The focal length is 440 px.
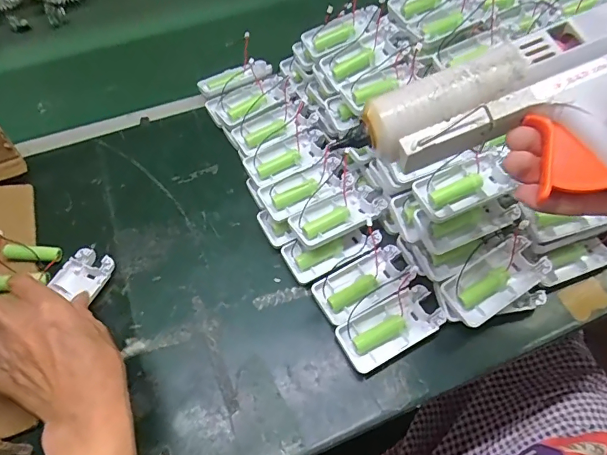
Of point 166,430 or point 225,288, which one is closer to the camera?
point 166,430

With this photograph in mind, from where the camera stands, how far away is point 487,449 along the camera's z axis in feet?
1.735

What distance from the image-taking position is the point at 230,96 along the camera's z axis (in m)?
0.525

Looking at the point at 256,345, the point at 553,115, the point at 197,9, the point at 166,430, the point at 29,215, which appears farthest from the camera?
the point at 197,9

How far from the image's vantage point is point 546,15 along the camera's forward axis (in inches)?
19.16

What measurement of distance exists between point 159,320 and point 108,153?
0.221 m

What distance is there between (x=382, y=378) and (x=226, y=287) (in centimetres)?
16.4

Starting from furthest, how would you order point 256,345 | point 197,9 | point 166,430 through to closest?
point 197,9
point 256,345
point 166,430

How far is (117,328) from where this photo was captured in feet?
1.297

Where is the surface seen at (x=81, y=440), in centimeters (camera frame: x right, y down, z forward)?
(-14.0, 13.4, 27.4)

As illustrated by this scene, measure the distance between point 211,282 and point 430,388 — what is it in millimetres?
218

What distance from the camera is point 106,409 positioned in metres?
0.290

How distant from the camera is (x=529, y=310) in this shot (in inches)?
15.23

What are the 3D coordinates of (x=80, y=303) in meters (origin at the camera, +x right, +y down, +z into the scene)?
(-0.192, 0.065, 0.376)

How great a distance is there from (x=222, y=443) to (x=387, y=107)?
28.2 cm

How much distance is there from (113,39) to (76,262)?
441 millimetres

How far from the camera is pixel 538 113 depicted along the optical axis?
242 mm

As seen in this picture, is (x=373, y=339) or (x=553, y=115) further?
(x=373, y=339)

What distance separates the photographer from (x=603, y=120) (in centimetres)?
23.0

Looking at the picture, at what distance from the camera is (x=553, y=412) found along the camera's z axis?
527 millimetres

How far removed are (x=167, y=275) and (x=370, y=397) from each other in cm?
22.0

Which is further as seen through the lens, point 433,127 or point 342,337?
point 342,337

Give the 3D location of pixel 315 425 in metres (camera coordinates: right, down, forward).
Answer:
(0.010, 0.160, 0.352)
